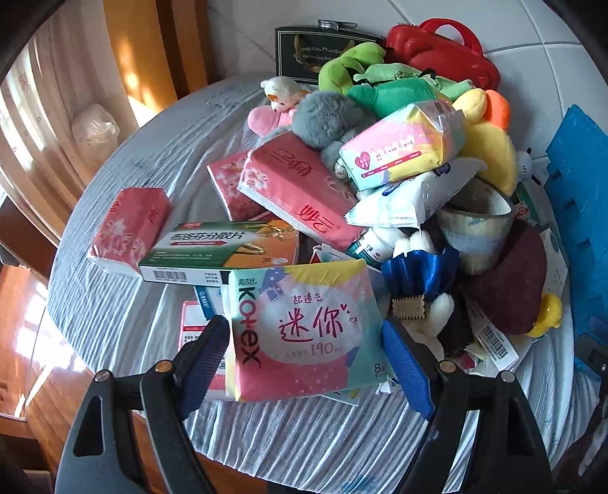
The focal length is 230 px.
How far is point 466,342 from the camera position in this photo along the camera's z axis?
13.5 centimetres

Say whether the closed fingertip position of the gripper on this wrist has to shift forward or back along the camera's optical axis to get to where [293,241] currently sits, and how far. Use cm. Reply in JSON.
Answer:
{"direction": "forward", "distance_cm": 6.1}

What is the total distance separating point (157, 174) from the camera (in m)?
0.333

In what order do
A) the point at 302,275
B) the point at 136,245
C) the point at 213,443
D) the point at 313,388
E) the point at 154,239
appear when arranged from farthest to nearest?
1. the point at 154,239
2. the point at 136,245
3. the point at 213,443
4. the point at 302,275
5. the point at 313,388

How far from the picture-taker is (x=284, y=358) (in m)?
0.101

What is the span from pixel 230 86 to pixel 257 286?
0.682 meters

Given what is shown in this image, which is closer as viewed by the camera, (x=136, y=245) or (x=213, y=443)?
(x=213, y=443)

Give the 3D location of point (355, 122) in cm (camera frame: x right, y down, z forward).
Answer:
(4.8, -12.3, 18.4)

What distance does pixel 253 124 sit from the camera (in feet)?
0.946

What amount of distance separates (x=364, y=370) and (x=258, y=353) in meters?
0.052

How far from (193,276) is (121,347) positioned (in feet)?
0.524

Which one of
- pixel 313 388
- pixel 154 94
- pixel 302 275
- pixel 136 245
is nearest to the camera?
pixel 313 388

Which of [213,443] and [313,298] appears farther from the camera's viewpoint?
[213,443]

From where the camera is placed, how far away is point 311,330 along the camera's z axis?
0.348 feet

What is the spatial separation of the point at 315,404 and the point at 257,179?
0.686 ft

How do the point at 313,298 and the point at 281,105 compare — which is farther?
the point at 281,105

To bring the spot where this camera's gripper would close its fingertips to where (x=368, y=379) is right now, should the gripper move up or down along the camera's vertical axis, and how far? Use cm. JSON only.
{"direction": "down", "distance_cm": 2.5}

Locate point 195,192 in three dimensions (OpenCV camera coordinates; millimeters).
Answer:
(-153, -92, 297)

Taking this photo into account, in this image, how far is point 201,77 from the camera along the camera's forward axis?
1.804ft

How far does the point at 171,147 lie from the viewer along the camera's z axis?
0.372m

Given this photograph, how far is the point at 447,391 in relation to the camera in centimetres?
5.6

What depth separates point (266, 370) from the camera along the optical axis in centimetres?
9.8

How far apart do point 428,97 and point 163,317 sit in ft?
1.143

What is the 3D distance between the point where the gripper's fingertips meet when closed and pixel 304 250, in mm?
89

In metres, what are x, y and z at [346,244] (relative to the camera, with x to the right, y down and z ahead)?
(0.037, -0.011, 0.199)

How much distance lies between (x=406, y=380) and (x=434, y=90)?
0.241m

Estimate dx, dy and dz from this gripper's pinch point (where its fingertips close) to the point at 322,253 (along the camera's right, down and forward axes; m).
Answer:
(0.015, -0.038, 0.053)
